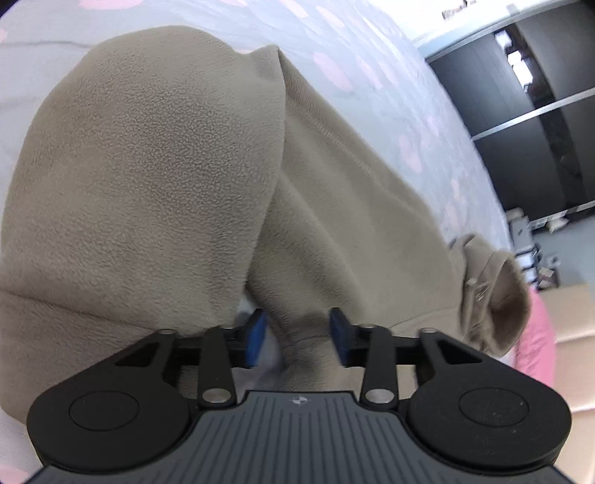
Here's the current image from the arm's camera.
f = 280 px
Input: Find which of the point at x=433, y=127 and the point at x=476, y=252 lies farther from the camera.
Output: point at x=433, y=127
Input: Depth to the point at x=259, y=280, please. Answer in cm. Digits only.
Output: 16.2
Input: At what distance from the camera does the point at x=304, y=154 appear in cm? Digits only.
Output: 21.1
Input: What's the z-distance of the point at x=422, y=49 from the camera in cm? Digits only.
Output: 161.5
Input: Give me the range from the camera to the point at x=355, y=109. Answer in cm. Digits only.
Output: 33.0
